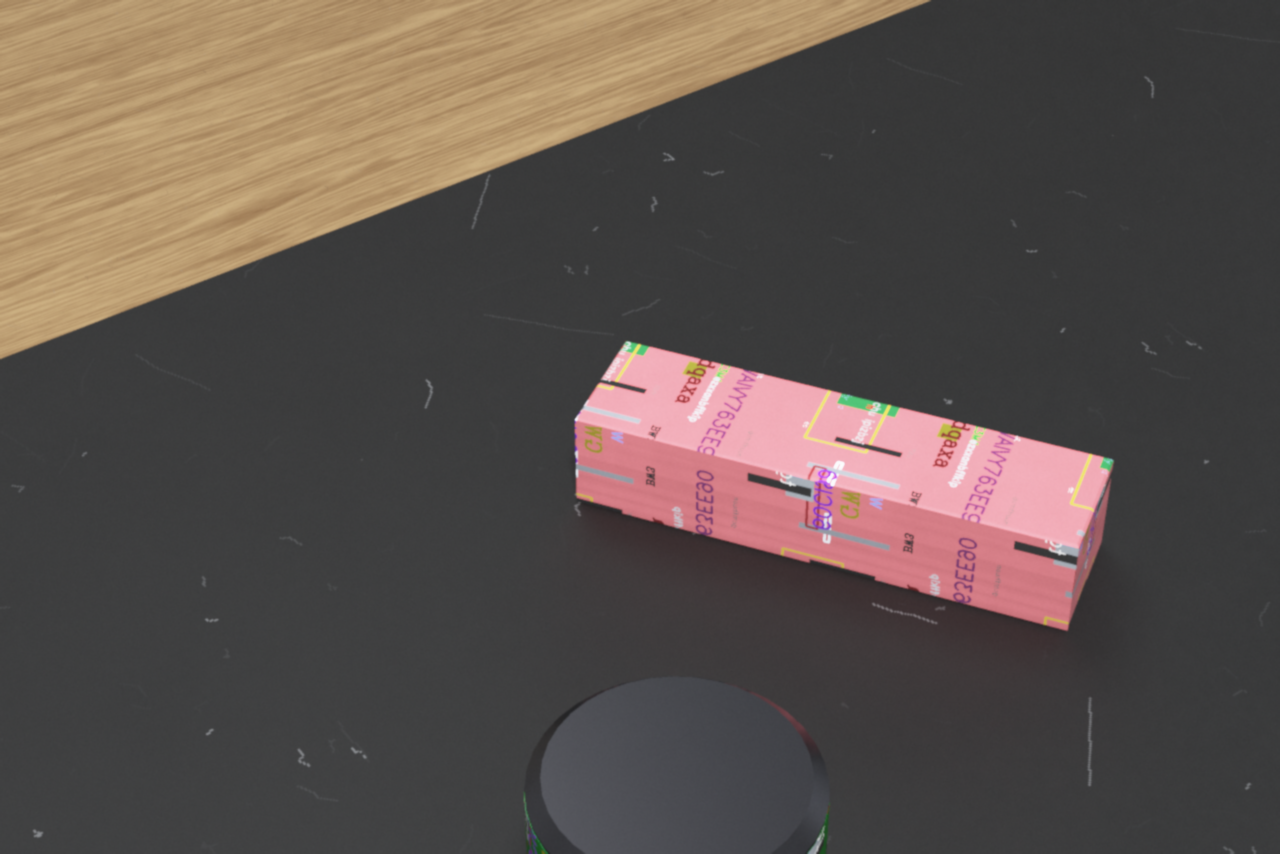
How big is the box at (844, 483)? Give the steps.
True size ≈ 17.2 cm
Edge pixels: (577, 416), (1098, 547)
Size in the image = √((1098 − 577)² + (547 − 416)²) = 537 px
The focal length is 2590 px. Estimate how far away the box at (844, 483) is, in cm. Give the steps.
Distance = focal length × true size / size in the image = 2590 × 17.2 / 537 = 83.0 cm
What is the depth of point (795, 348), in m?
0.928
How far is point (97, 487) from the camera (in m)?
0.872
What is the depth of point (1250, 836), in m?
0.753
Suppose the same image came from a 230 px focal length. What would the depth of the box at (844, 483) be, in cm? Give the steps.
Distance = focal length × true size / size in the image = 230 × 17.2 / 537 = 7.4 cm
